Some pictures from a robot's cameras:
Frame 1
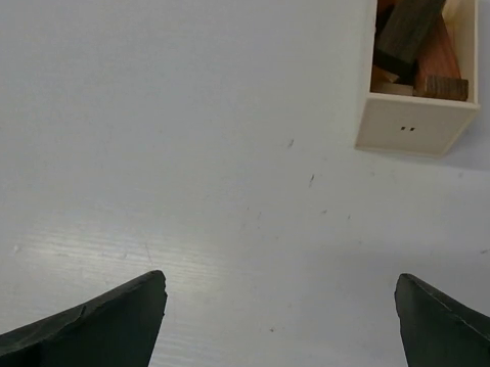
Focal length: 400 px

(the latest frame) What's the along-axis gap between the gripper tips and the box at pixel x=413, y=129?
The gripper's remaining advance to be level with the box at pixel x=413, y=129 is 6.7 inches.

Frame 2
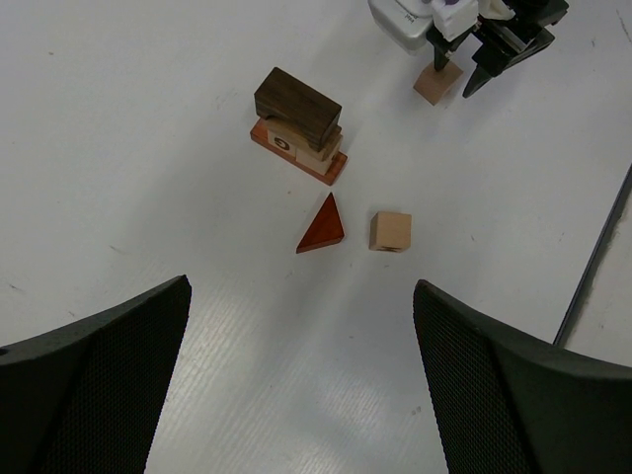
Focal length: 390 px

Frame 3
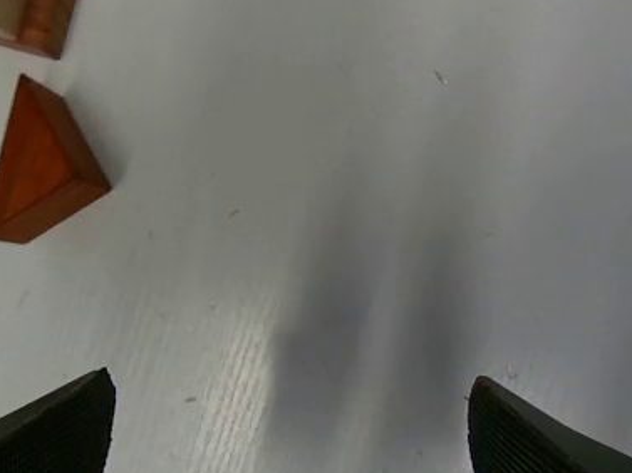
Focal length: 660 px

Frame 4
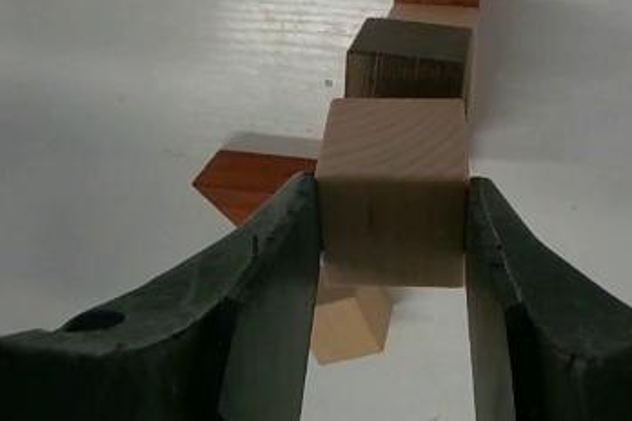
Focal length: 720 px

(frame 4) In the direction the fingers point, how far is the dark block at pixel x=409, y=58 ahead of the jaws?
The along-axis distance from the fingertips to the dark block at pixel x=409, y=58 works out to 1.6 inches.

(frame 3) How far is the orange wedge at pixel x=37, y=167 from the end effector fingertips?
From the end effector fingertips to the orange wedge at pixel x=37, y=167 it is 5.2 inches.

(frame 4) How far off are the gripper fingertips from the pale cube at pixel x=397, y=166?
Measured at the fingertips, my distance to the pale cube at pixel x=397, y=166 is 0.5 inches.

